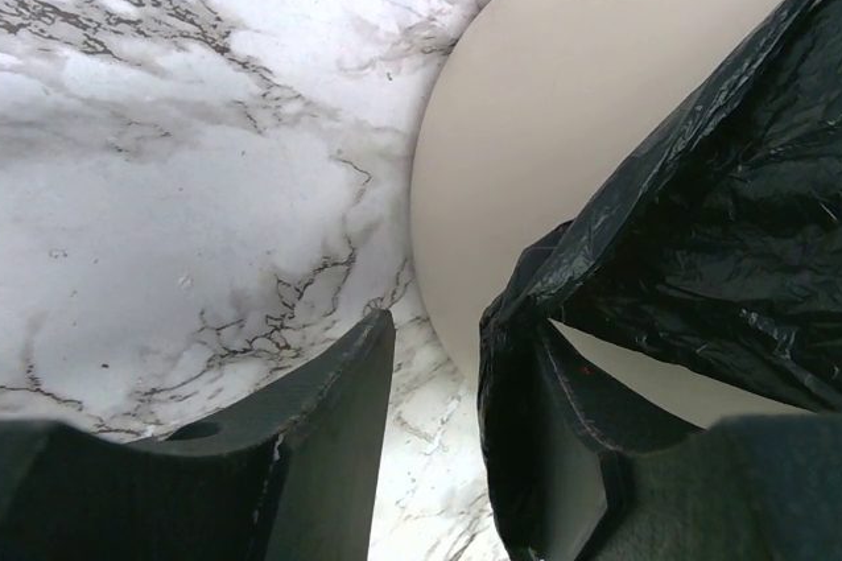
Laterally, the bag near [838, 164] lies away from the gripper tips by 7.3 centimetres to the right.
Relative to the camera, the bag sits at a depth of 10.4 centimetres.
